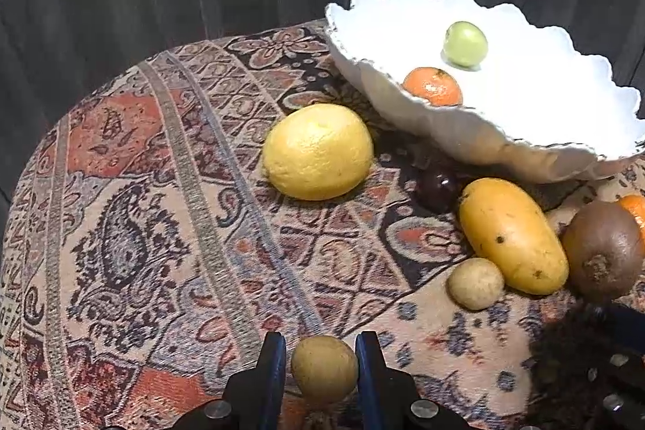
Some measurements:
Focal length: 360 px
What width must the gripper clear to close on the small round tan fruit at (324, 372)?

2.1 cm

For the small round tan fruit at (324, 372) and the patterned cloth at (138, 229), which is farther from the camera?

the patterned cloth

